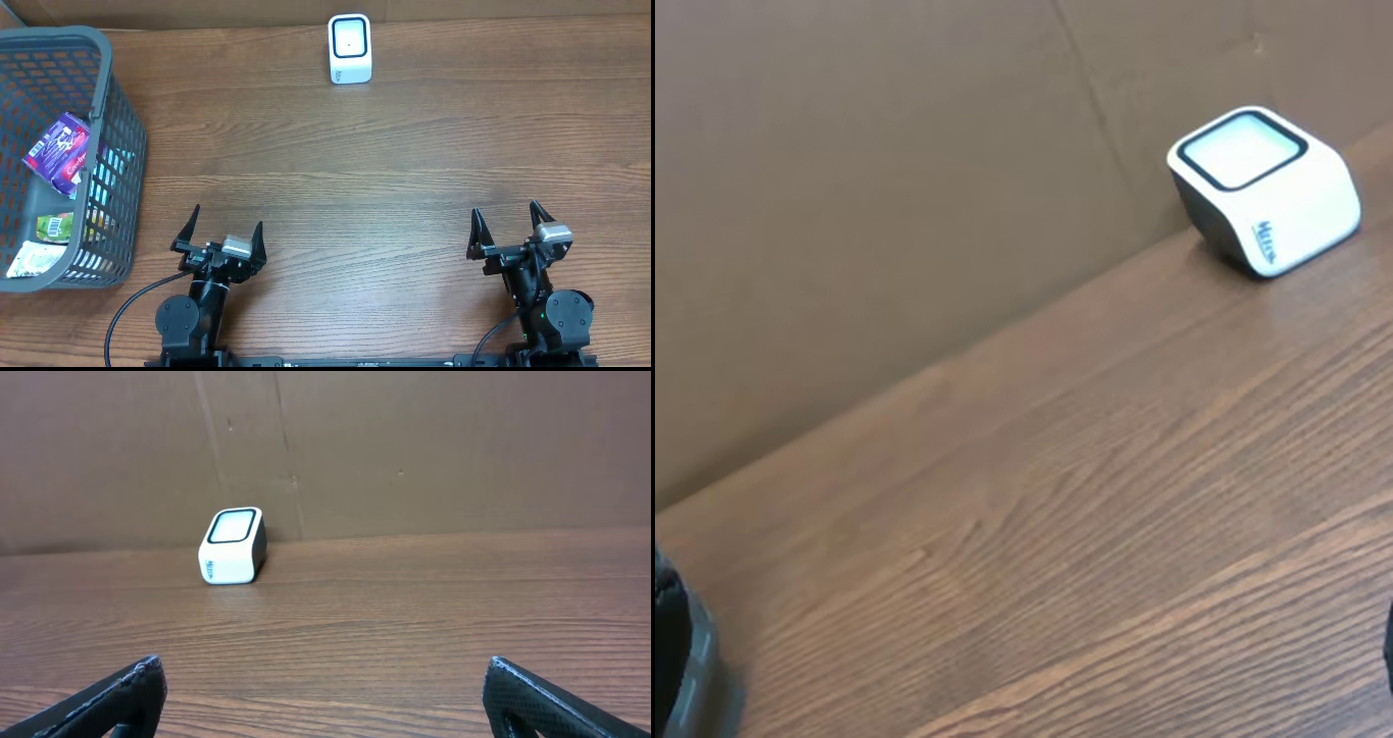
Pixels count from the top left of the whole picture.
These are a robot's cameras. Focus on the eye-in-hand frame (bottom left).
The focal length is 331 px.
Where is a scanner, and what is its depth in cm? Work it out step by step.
Location: (232, 546)
Endpoints: (201, 546), (267, 546)
Size in pixels = 267 - 201 = 66 px
Actual size ~ 10.8 cm
Depth = focal length * actual size / size in pixels = 331 * 10.8 / 66 = 54.2 cm
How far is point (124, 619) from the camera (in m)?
0.478
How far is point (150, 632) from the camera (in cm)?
43.9
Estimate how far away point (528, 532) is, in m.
0.564
